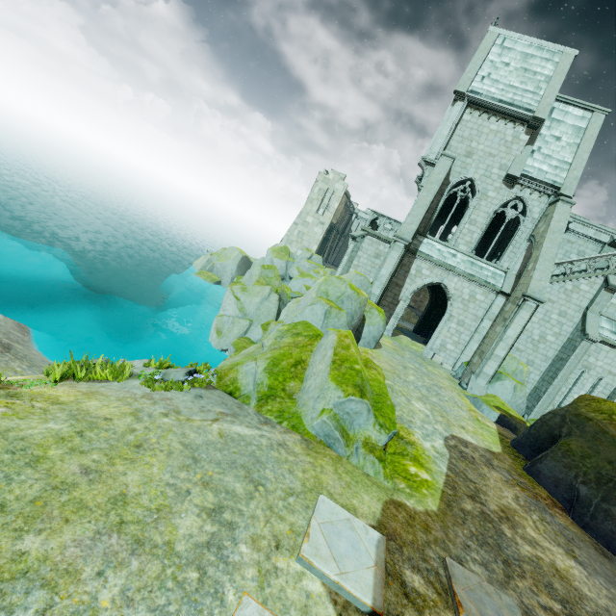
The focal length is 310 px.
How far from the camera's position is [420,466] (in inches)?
278

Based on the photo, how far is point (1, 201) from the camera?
220 ft

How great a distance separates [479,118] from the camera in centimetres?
1936

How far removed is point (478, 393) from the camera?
51.9ft

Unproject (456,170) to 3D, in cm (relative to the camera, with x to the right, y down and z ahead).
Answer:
(962, -887, 1992)

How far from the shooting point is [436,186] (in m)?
17.9

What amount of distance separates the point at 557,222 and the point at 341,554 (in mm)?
20214

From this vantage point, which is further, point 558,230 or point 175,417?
point 558,230

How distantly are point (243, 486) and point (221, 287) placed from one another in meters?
42.3

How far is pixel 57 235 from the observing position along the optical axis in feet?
206

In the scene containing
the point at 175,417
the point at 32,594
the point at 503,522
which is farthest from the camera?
the point at 503,522

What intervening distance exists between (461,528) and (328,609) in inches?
145

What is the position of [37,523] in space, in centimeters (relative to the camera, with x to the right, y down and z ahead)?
(-238, 189, 270)

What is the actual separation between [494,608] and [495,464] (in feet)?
19.6

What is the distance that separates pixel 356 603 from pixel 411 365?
13741mm

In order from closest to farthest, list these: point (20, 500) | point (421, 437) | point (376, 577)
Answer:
point (20, 500), point (376, 577), point (421, 437)

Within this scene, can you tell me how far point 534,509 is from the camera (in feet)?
24.6

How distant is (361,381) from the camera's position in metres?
6.79

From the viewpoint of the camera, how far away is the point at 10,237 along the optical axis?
3291 centimetres

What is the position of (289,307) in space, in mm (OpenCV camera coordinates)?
(-1727, -44, 28344)

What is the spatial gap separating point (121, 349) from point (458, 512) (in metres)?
22.9

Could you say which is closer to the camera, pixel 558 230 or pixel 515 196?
pixel 558 230

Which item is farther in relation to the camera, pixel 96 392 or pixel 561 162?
pixel 561 162
